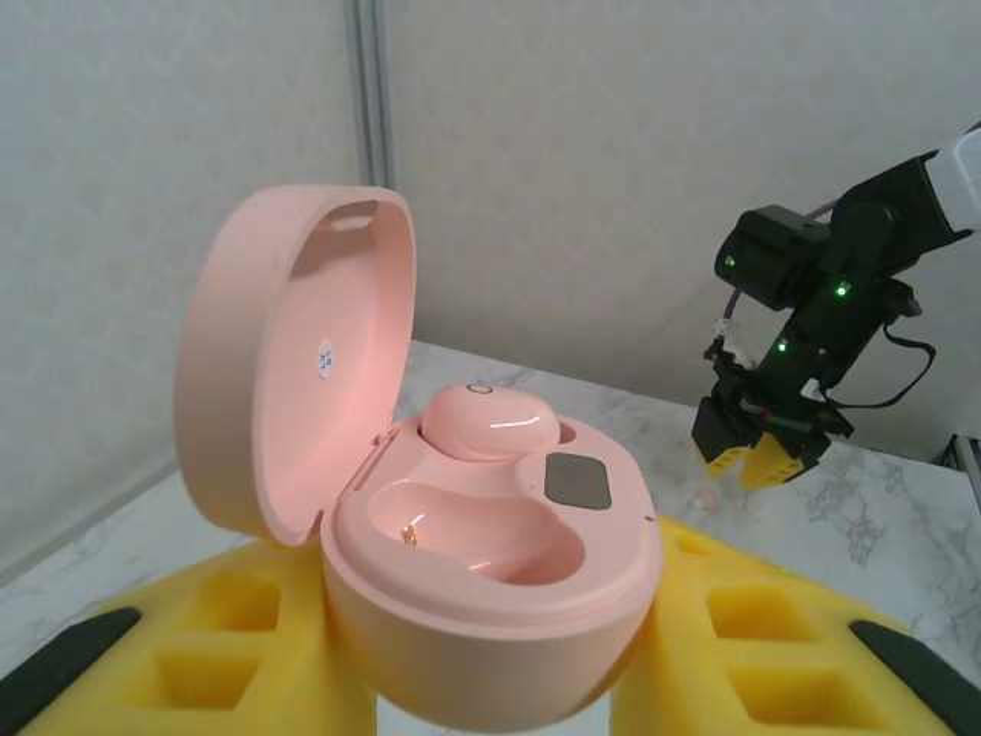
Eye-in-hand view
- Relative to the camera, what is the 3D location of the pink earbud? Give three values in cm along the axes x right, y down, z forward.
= (-0.2, 0.8, 9.0)
